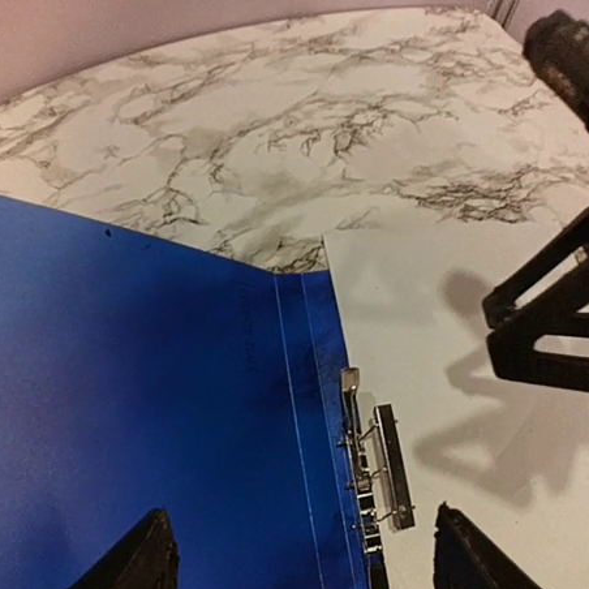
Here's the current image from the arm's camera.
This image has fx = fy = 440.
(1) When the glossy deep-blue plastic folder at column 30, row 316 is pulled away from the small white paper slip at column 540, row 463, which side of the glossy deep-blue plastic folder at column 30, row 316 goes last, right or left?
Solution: Right.
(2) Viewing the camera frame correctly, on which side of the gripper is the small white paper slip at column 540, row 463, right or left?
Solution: Right.
